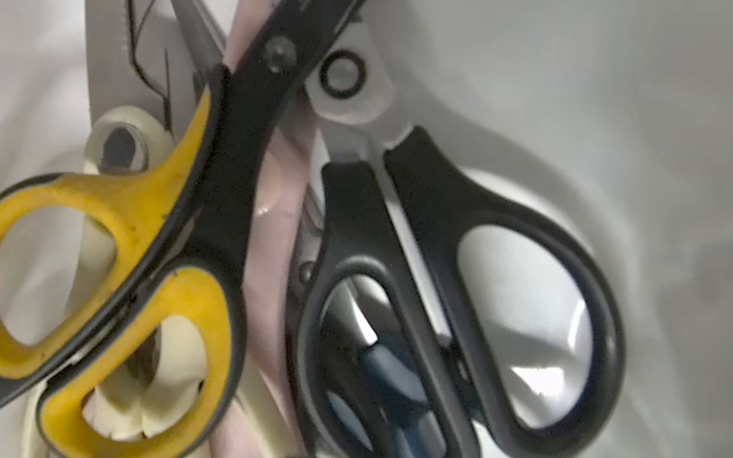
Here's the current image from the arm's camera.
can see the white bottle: No
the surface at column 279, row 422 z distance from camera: 14.7 cm
